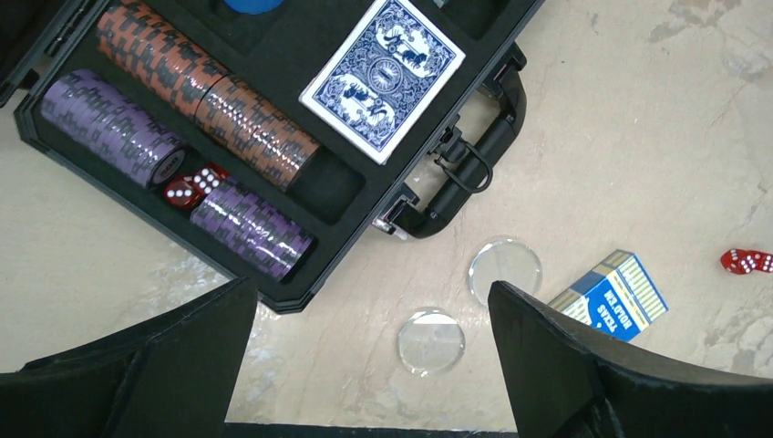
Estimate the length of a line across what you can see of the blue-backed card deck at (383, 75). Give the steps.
True size ≈ 6.4 cm
Edges: (343, 43), (425, 108)
Size in the image = √((425 − 343)² + (108 − 43)²) = 105 px
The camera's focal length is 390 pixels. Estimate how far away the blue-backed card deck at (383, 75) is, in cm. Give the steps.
Distance = focal length × true size / size in the image = 390 × 6.4 / 105 = 23.8 cm
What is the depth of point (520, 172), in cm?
33.2
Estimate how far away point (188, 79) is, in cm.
22.4
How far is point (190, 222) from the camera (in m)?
0.250
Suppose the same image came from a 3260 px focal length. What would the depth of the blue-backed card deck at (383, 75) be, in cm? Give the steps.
Distance = focal length × true size / size in the image = 3260 × 6.4 / 105 = 198.7 cm
